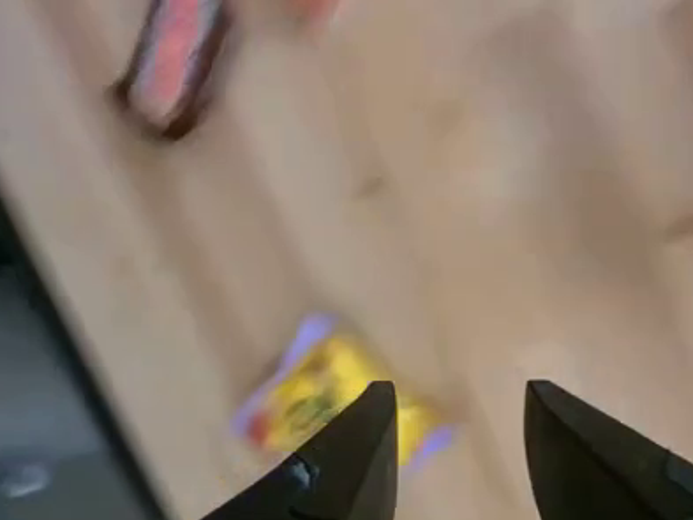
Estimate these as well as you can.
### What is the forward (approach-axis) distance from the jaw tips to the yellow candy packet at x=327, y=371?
12 cm

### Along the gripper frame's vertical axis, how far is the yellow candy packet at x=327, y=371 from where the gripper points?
Down by 5 cm

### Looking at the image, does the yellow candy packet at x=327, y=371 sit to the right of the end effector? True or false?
False

